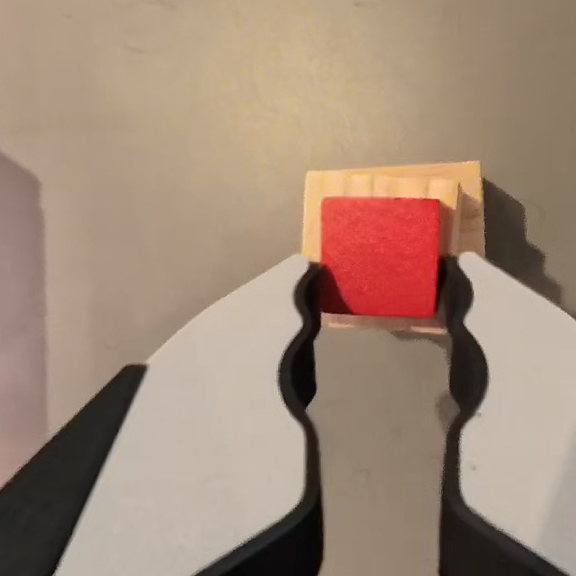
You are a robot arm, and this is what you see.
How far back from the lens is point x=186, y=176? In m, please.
around 0.260 metres
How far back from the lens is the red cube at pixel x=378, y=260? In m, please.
around 0.125 metres
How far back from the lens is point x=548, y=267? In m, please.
around 0.214 metres
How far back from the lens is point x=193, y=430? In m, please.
around 0.084 metres
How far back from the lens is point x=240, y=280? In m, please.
around 0.257 metres
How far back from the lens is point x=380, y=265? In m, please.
around 0.125 metres
